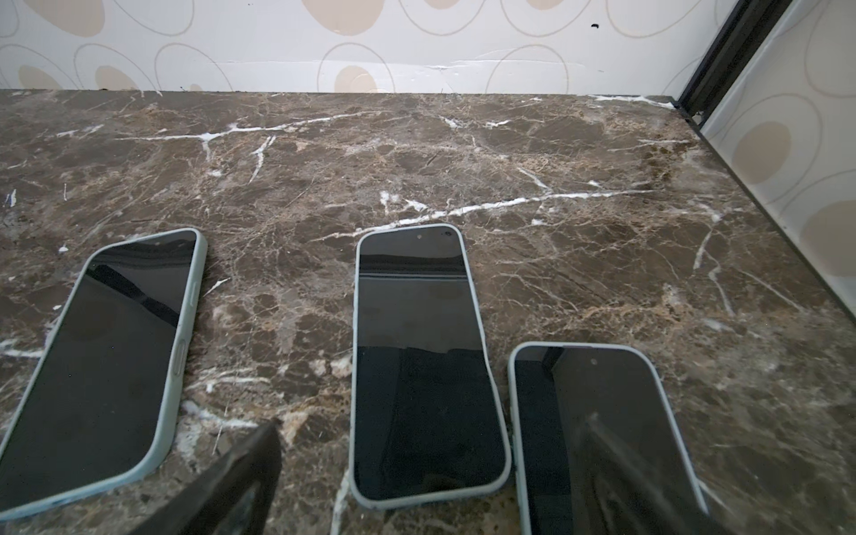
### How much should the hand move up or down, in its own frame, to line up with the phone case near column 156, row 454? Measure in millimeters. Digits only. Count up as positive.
-53

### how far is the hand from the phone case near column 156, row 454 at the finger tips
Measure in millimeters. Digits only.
143

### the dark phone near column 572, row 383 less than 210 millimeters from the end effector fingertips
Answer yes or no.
Yes.

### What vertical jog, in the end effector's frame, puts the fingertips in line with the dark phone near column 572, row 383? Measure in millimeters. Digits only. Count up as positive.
-31

